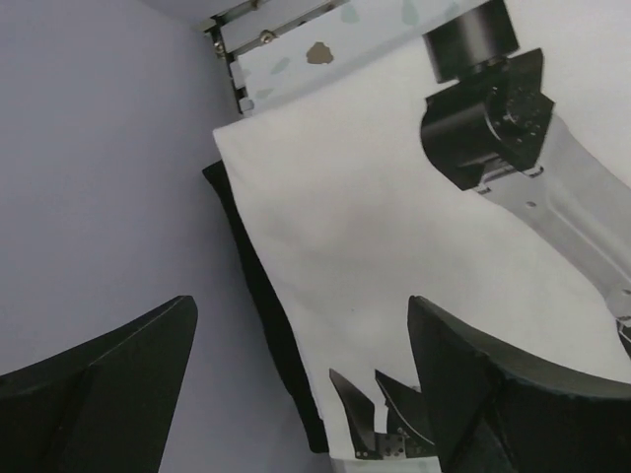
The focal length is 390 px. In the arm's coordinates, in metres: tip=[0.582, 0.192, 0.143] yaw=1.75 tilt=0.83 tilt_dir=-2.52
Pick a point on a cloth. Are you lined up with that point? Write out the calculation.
Cloth: at (358, 227)
Spot straight below the gripper: (363, 268)
Error right in the image ~ -0.003 m
Error up in the image ~ 0.023 m
Image right, in the arm's axes = (cos(yaw), sin(yaw)) = (cos(1.75), sin(1.75)) = (-0.178, 0.984)
Image up, in the arm's axes = (-sin(yaw), cos(yaw)) = (-0.984, -0.178)
Move = error right * image right + error up * image up = -0.003 * (-0.178, 0.984) + 0.023 * (-0.984, -0.178) = (-0.022, -0.007) m
New position = tip + move = (0.582, 0.192) + (-0.022, -0.007) = (0.560, 0.185) m
Distance to move = sqrt((-0.022)**2 + (-0.007)**2) = 0.023 m
Lined up (within 0.02 m)? 0.023 >= 0.02, so no
